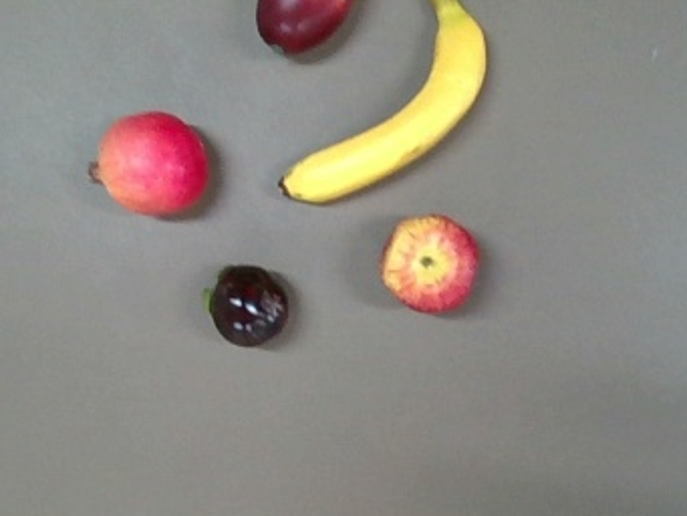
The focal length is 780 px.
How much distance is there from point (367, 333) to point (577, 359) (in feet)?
0.533

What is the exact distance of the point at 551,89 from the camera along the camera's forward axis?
603 millimetres

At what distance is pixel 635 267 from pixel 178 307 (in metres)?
0.356

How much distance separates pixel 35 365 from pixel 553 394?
0.419 m

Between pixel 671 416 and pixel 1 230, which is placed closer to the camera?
pixel 671 416

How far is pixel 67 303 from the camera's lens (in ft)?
2.070

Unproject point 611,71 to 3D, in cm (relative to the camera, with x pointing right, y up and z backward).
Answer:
(19.8, 13.7, -60.0)

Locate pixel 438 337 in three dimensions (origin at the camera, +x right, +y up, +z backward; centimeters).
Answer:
(7.4, -6.3, -60.7)

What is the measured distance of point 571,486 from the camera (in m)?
0.598

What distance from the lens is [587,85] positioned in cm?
60.1

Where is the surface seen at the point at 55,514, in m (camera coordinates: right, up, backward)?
(-0.243, -0.216, -0.632)

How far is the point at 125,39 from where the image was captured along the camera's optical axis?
0.628 metres

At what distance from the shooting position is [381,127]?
0.580 meters

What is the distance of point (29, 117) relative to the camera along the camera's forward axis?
633 millimetres

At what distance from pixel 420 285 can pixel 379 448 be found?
148 mm

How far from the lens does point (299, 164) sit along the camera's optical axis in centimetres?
58.9

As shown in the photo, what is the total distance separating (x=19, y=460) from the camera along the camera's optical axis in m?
0.634

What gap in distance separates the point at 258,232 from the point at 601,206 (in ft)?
0.860

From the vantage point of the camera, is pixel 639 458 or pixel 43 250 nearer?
pixel 639 458

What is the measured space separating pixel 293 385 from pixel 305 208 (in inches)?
5.51
